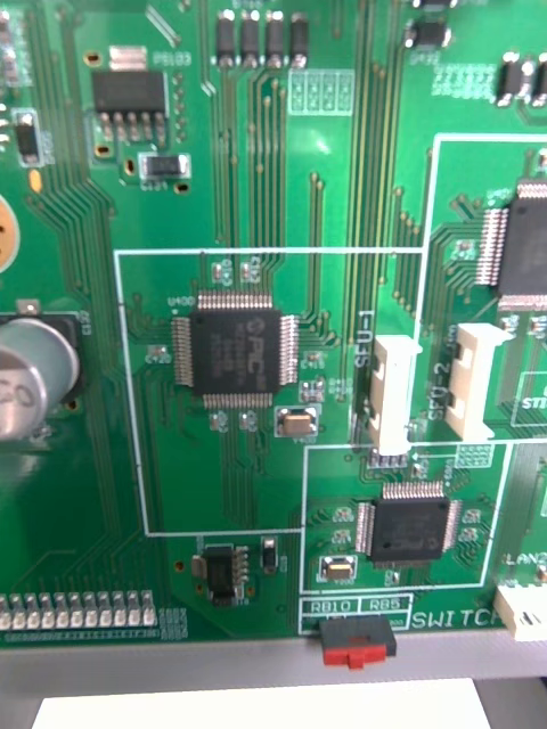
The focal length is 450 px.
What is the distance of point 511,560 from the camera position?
62 mm

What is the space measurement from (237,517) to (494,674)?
0.05 meters

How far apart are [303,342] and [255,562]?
0.103ft

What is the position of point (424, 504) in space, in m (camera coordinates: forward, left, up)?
(0.057, -0.020, -0.018)

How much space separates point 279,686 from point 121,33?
0.284 ft

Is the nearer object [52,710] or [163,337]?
[163,337]

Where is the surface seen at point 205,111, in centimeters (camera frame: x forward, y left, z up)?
(4.2, 0.6, 2.4)

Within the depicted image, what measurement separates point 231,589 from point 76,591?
21mm

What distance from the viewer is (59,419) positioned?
52mm

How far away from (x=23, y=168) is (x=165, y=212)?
1.4cm

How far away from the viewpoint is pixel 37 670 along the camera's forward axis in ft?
0.22

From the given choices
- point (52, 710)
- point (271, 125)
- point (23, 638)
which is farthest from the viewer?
point (52, 710)

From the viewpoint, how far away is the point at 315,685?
69 millimetres

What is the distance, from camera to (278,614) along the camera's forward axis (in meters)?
0.06

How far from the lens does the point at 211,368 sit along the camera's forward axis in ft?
0.17

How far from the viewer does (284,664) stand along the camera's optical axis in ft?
0.22

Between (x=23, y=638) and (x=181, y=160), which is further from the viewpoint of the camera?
(x=23, y=638)

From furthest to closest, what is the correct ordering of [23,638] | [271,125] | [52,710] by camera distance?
[52,710] → [23,638] → [271,125]

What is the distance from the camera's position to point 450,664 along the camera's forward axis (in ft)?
0.23

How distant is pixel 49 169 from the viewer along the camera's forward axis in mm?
43

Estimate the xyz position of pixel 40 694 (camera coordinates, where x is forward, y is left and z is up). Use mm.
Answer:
(68, 35, -50)

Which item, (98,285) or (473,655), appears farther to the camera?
(473,655)
